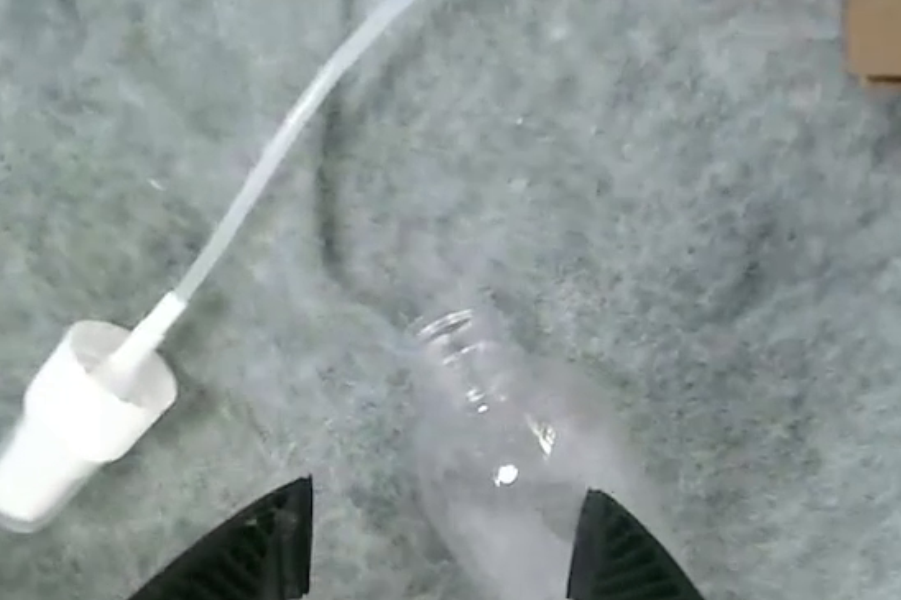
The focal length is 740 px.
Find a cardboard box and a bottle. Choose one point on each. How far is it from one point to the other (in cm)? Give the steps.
Cardboard box: at (873, 60), depth ≈ 13.1 cm
Bottle: at (518, 436), depth ≈ 17.0 cm
Offset in the image plane ≈ 8.9 cm
Depth offset = 17.0 − 13.1 = 3.9 cm
Total distance = √(offset in the image plane² + depth offset²) = √(8.9² + 3.9²) = 9.7 cm
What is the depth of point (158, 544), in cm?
17.5
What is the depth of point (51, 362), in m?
0.140
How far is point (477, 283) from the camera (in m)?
0.156
